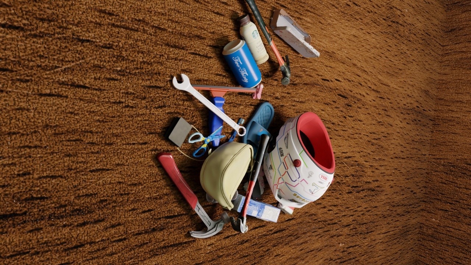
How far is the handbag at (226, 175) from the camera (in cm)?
104.7
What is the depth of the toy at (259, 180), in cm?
120.9
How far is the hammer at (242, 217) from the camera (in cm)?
108.5
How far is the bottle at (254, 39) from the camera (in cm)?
110.9
